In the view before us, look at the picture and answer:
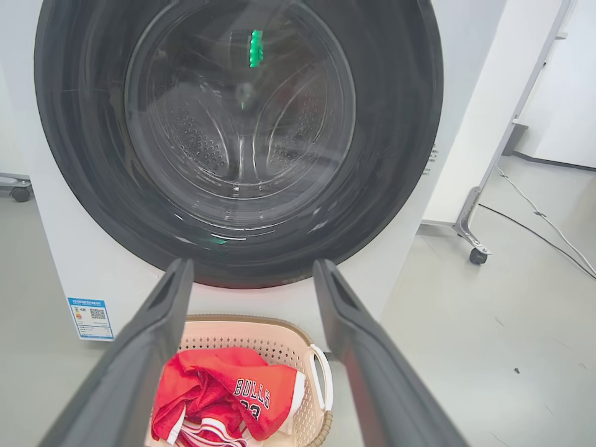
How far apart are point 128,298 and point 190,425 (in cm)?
21.0

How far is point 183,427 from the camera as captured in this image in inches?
15.03

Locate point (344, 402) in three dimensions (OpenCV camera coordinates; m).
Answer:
(0.089, 0.343, 0.572)

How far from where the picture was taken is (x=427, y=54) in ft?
0.982

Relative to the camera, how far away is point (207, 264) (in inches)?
15.45

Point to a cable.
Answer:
(573, 248)

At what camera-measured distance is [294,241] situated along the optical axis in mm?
400

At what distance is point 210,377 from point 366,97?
0.425 meters

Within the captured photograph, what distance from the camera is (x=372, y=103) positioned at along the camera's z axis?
33.9 centimetres

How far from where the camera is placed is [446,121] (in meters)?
0.382

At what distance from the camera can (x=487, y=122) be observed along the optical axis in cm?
107.8

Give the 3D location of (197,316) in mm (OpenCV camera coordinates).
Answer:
(-165, 153, 475)

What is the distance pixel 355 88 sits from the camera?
337mm
